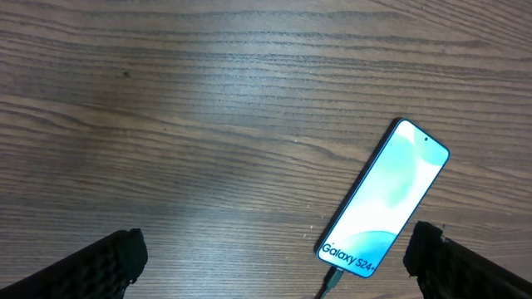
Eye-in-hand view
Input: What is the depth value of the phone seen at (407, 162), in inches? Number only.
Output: 10.1
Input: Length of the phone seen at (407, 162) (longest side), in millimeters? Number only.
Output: 155
